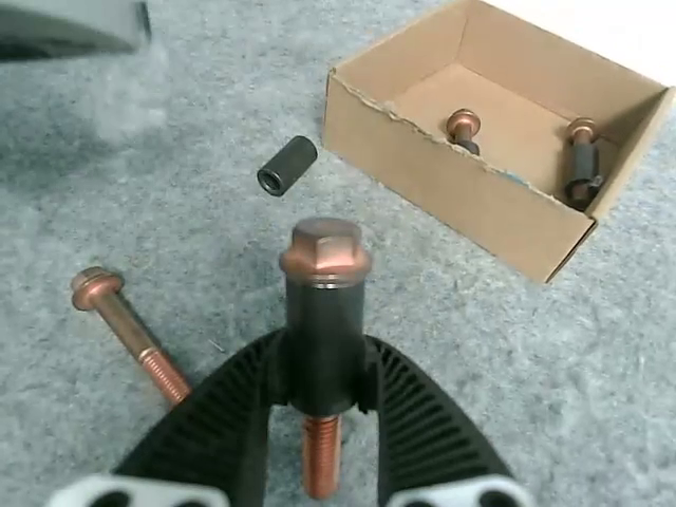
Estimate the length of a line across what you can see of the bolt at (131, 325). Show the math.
Actual span: about 6.2 cm
Edge pixels: (79, 274), (183, 377)
Span in the image = sqrt((183 - 79)^2 + (377 - 274)^2) = 146 px
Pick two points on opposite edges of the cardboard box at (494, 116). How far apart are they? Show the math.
Actual span: about 15.0 cm
Edge pixels: (376, 43), (618, 193)
Span in the image = sqrt((618 - 376)^2 + (193 - 43)^2) = 285 px
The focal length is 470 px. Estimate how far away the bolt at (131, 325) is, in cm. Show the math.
Distance from the camera = focal length * actual span / span in the image = 470 * 6.2 / 146 = 20.0 cm
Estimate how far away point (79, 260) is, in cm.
21.4
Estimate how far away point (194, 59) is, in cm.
32.4
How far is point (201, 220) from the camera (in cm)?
23.7
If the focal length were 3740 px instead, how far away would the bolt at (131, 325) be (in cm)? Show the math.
Distance from the camera = focal length * actual span / span in the image = 3740 * 6.2 / 146 = 158.8 cm
